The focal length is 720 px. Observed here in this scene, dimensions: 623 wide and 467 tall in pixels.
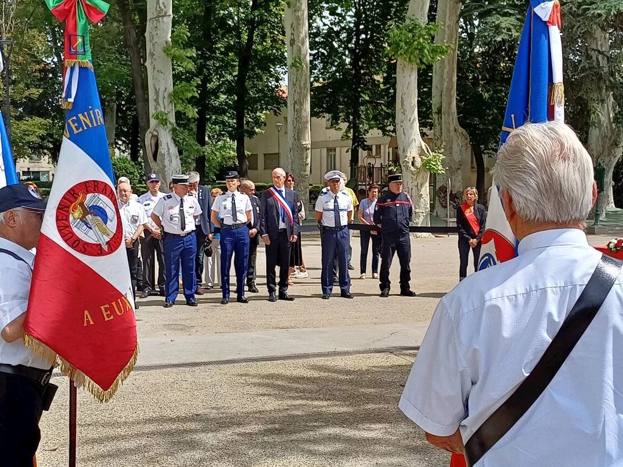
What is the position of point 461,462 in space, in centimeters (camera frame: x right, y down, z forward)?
(65, 100, 314)

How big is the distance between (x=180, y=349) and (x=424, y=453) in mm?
4023

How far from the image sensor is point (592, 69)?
1045 inches

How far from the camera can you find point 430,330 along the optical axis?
6.55ft

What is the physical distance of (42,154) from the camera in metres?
53.0

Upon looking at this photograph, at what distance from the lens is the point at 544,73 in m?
4.97

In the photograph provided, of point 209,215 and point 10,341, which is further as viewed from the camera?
point 209,215

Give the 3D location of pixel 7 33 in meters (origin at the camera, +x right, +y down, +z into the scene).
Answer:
(-11.81, -7.76, 27.67)

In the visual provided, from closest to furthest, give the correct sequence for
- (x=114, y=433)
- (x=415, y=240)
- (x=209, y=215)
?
1. (x=114, y=433)
2. (x=209, y=215)
3. (x=415, y=240)

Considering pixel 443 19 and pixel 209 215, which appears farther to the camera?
pixel 443 19

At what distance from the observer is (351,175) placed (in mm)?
41231

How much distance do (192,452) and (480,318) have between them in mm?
3658

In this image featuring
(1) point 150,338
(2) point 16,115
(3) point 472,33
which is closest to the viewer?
(1) point 150,338

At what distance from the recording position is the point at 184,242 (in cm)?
1184

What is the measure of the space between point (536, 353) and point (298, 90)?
21.4 meters

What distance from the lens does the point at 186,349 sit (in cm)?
836

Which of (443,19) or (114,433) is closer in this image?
(114,433)

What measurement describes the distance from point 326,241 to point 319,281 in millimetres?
2512

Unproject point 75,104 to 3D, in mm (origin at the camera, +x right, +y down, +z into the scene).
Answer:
(-1466, -801, 4441)

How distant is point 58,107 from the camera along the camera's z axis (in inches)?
1700

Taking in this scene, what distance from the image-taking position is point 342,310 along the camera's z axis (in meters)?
11.3

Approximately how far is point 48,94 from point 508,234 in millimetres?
42596

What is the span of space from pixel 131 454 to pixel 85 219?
1.83 m
